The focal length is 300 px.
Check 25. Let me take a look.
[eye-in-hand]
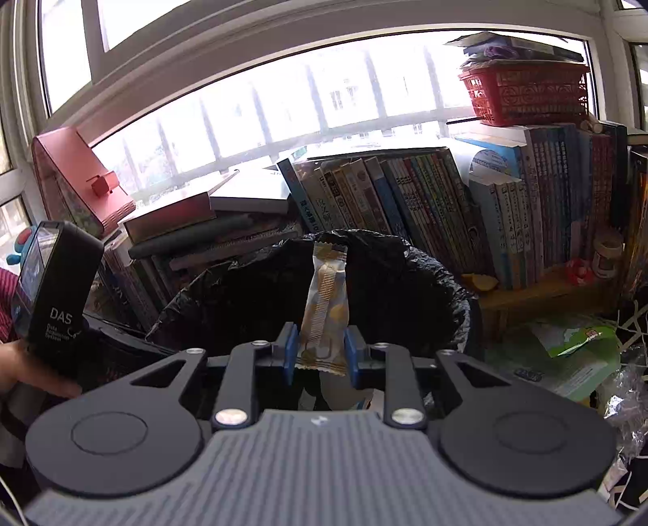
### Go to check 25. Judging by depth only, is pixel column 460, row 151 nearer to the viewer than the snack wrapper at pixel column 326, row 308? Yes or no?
no

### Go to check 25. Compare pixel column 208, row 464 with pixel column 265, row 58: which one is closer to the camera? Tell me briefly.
It's pixel column 208, row 464.

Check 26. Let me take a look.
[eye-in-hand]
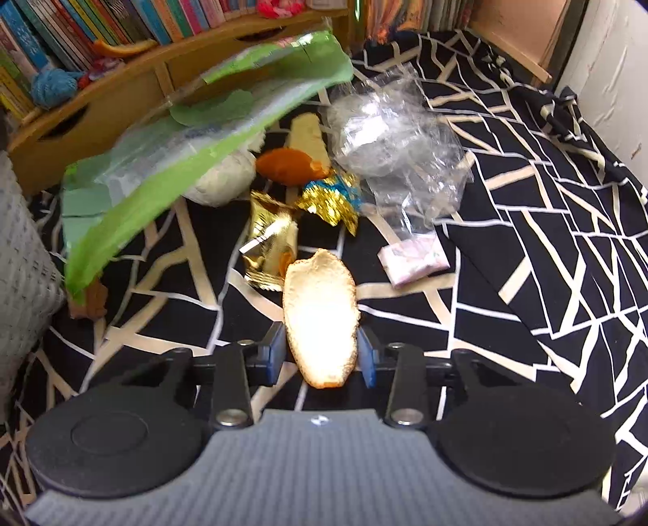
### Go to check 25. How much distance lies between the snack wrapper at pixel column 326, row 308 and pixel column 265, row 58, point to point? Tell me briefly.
roughly 46.3 cm

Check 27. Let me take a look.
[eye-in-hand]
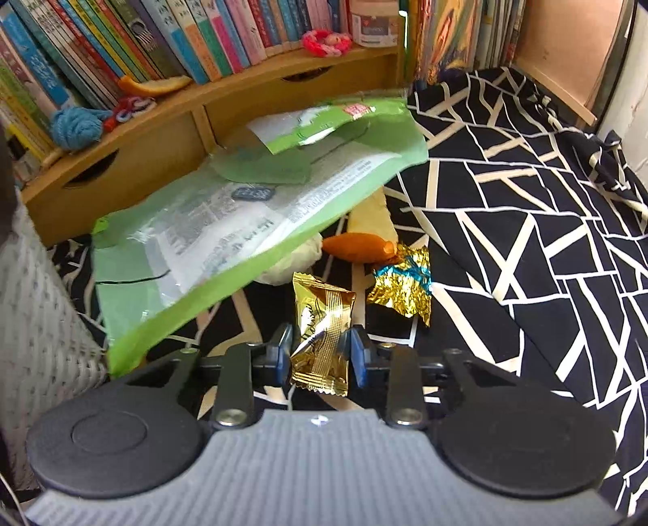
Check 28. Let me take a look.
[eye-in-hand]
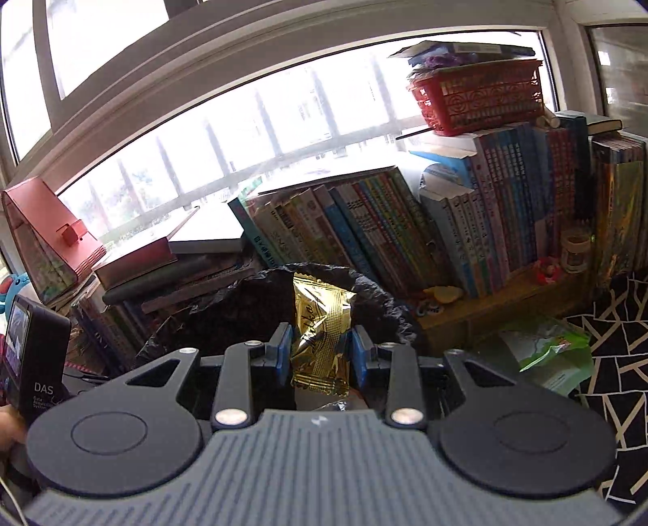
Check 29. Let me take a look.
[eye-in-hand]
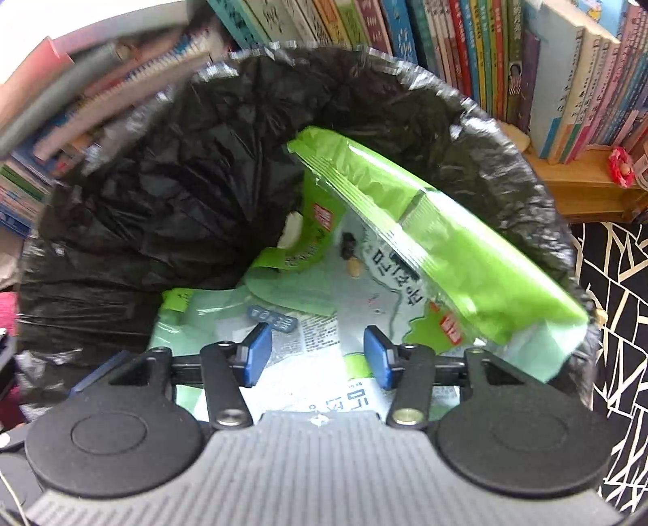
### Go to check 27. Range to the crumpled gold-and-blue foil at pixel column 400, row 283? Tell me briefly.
Around 18.2 cm.

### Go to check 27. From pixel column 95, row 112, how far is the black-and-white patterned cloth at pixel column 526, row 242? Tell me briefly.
Straight line: 41.5 cm.

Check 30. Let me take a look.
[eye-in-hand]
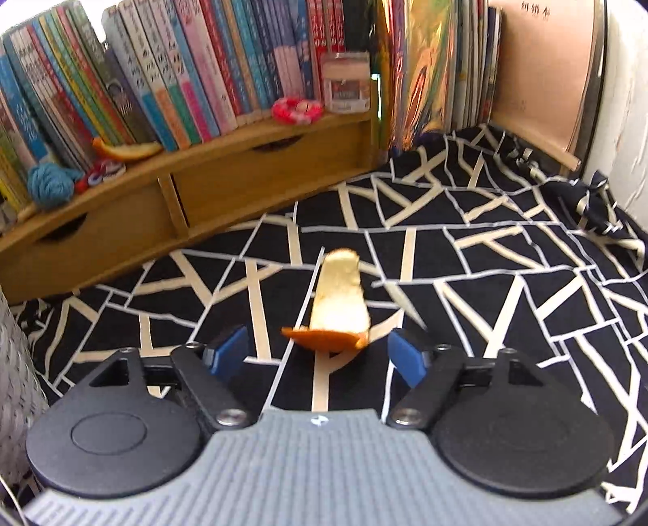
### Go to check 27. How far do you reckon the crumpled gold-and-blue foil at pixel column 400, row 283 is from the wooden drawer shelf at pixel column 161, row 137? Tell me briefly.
About 24.3 cm, straight-line.

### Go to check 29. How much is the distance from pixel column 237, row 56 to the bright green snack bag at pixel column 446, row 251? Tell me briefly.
Around 13.1 cm, point to point.

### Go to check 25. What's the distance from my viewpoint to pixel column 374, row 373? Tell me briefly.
It's roughly 8.9 cm from the lens.

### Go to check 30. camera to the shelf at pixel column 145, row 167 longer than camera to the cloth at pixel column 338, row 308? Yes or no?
yes

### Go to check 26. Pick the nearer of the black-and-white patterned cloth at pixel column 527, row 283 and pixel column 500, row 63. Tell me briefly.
That's the black-and-white patterned cloth at pixel column 527, row 283.

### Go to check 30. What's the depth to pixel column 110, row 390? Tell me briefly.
Pixel column 110, row 390 sits about 5.6 cm away.

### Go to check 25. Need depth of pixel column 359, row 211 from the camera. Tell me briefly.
I'd estimate 39.5 cm.

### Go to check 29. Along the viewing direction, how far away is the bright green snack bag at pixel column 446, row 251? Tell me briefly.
About 10.6 cm from the camera.

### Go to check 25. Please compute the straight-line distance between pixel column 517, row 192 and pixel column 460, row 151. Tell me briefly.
Close to 9.5 cm.

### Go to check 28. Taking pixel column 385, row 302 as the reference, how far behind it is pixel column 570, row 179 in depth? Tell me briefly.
Close to 7.7 cm.

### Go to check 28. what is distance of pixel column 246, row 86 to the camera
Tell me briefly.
It's roughly 51.5 cm from the lens.

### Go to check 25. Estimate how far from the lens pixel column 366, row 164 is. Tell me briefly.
Approximately 36.8 cm.

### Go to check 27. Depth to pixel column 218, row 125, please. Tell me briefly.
Roughly 26.5 cm from the viewpoint.

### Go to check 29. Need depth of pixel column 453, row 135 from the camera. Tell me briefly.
About 10.9 cm.

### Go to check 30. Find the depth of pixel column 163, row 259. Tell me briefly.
It's about 25.8 cm away.

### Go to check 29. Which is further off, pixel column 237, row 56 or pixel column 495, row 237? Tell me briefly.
Pixel column 237, row 56 is further away.

